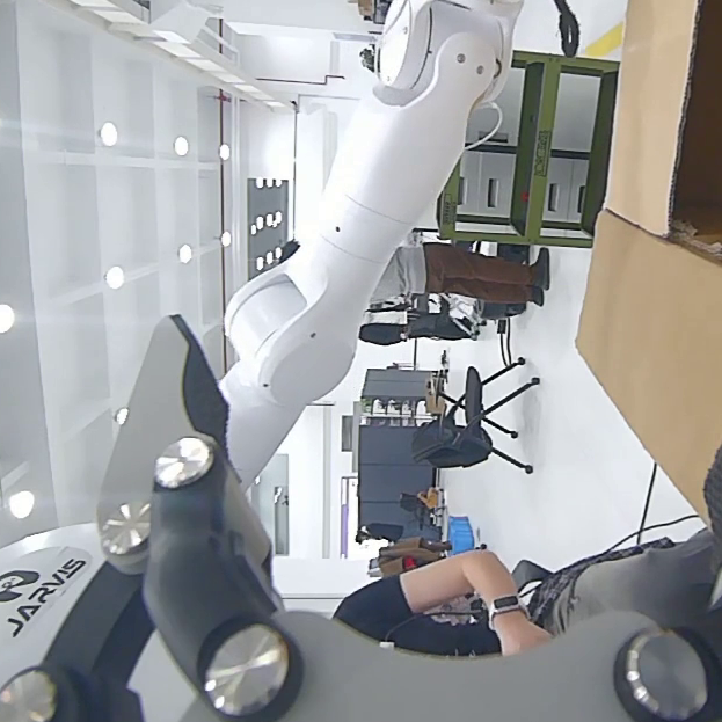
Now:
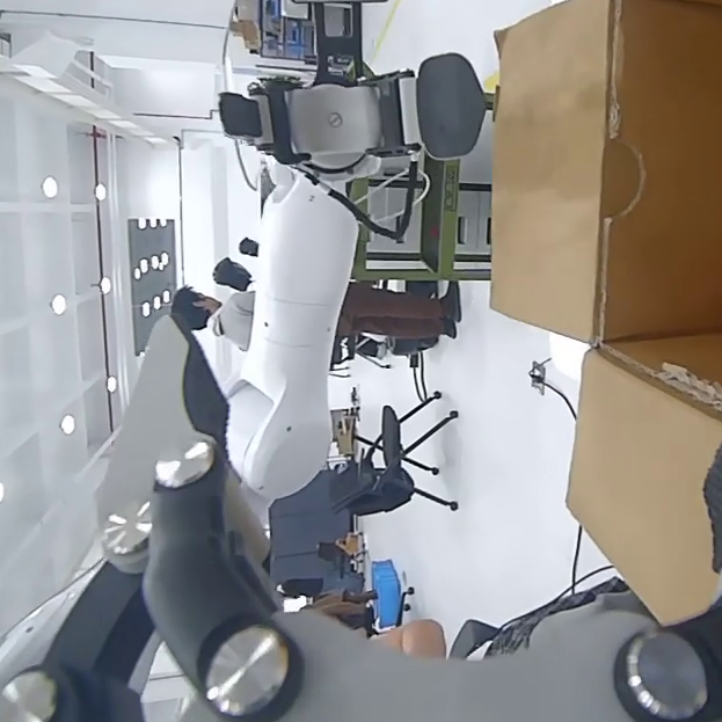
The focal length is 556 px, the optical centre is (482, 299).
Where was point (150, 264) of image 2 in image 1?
[265, 222]
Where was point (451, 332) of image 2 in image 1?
[538, 299]
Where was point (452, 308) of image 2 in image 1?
[541, 276]
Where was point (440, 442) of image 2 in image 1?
[521, 406]
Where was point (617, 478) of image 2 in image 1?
[629, 391]
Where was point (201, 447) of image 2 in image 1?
on the gripper
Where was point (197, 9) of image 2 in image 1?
out of view
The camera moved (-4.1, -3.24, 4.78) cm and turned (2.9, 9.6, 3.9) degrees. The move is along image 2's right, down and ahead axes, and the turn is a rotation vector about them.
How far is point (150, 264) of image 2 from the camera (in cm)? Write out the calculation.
Match in image 1: (265, 222)
Lens distortion: small
Without the rotation = (265, 222) rotated by (-2.9, -9.6, -3.9) degrees = (146, 265)
Parallax in x = 146 - 150 = -4 px, too small to triangulate
Depth by eye ~ 592.9 cm
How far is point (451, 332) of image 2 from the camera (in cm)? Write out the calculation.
Match in image 1: (538, 299)
Lens distortion: small
Without the rotation = (538, 299) rotated by (-2.9, -9.6, -3.9) degrees = (445, 327)
Parallax in x = 445 - 451 = -6 px, too small to triangulate
Depth by eye ~ 338.1 cm
